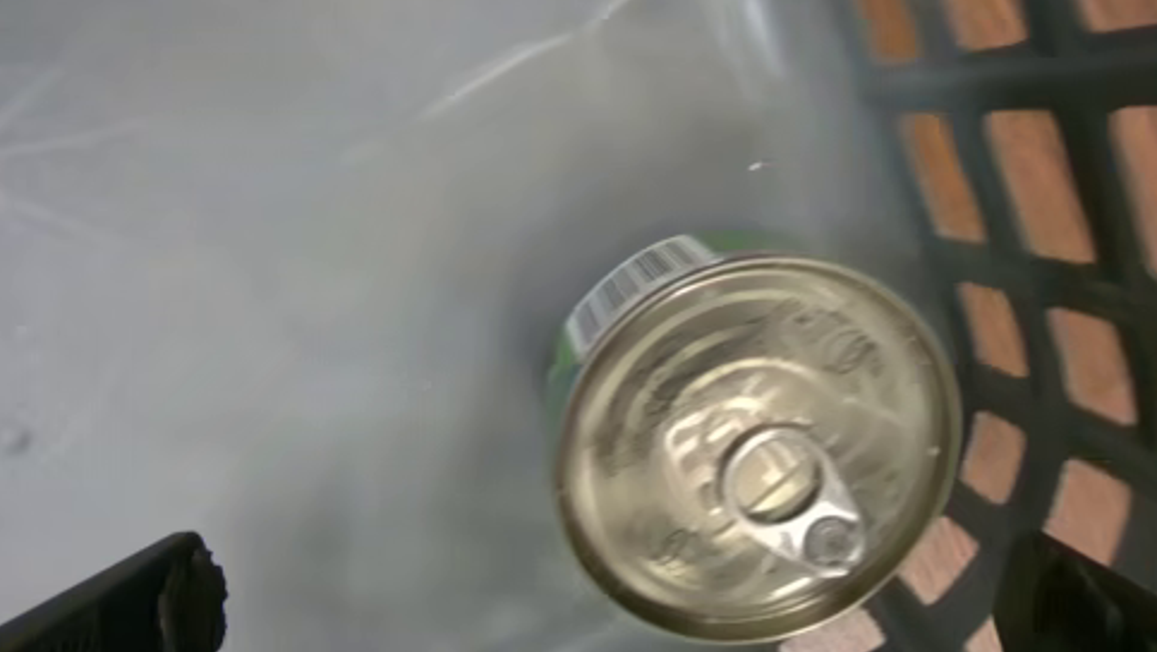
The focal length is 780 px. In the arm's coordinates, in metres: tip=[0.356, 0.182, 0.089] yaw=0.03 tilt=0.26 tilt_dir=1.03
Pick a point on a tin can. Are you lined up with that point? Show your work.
Tin can: pixel (755, 394)
Spot straight below the gripper: (570, 440)
Offset right in the picture ~ 0.033 m
Offset up in the picture ~ 0.007 m
Picture right, in the arm's axes = (cos(yaw), sin(yaw)) = (cos(0.03), sin(0.03)) = (1.000, 0.030)
Picture up, in the arm's axes = (-sin(yaw), cos(yaw)) = (-0.030, 1.000)
Move = offset right * picture right + offset up * picture up = 0.033 * (1.000, 0.030) + 0.007 * (-0.030, 1.000) = (0.033, 0.008) m
New position = tip + move = (0.356, 0.182) + (0.033, 0.008) = (0.389, 0.190) m
Length of the move = sqrt(0.033**2 + 0.008**2) = 0.034 m
Lined up (within 0.02 m)? 0.034 >= 0.02, so no
